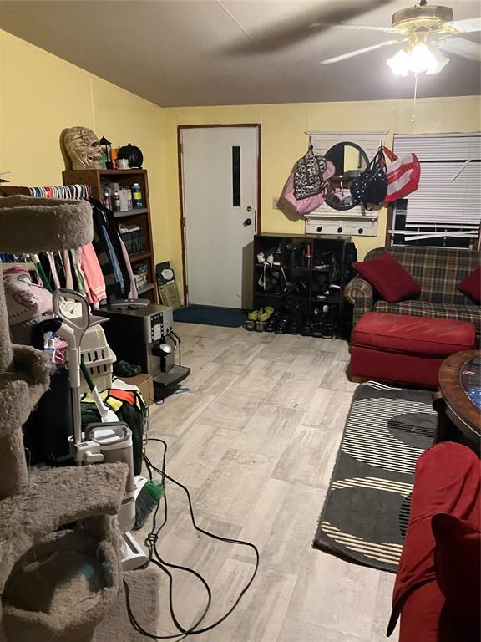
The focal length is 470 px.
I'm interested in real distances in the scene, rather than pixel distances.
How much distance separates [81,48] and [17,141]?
2.50 ft

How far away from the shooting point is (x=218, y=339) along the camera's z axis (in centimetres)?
464

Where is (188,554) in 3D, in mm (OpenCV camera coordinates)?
(-222, 994, 1991)

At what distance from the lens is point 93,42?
9.86 ft

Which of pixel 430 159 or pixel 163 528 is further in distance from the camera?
pixel 430 159

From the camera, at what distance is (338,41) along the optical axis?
9.34ft

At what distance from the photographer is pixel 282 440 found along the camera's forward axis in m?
2.86

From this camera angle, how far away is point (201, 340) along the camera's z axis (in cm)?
461

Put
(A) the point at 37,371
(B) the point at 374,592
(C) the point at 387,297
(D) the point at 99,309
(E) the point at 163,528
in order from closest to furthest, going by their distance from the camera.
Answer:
1. (A) the point at 37,371
2. (B) the point at 374,592
3. (E) the point at 163,528
4. (D) the point at 99,309
5. (C) the point at 387,297

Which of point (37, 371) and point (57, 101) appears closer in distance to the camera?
point (37, 371)

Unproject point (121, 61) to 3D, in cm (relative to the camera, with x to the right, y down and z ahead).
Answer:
(-87, -189, 341)

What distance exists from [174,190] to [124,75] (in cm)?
176

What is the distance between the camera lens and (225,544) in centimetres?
205

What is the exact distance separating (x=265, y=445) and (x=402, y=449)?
0.79 meters

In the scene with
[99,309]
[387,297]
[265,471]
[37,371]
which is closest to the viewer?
[37,371]

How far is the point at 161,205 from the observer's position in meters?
5.46

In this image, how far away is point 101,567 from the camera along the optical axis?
4.60 feet

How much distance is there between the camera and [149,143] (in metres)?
5.02

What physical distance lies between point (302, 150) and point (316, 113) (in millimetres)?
377

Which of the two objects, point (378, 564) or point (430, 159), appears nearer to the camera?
point (378, 564)

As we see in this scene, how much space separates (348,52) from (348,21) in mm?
583

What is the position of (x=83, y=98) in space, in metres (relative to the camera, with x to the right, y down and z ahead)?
(-1.26, -1.80, 3.77)

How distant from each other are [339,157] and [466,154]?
1.21 m
